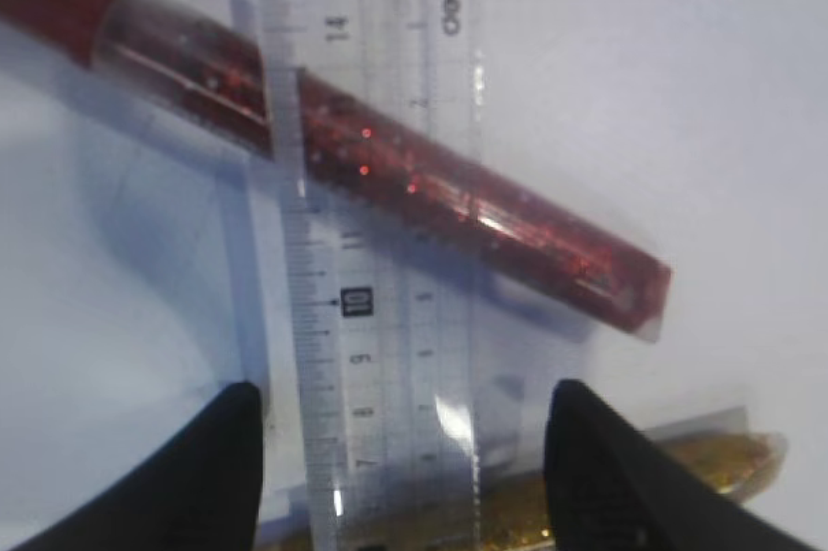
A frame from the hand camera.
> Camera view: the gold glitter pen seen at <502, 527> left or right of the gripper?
Right.
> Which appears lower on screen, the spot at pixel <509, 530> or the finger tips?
The spot at pixel <509, 530>.
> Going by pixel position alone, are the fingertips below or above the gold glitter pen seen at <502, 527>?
Above.
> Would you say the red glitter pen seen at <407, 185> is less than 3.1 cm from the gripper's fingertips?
No.
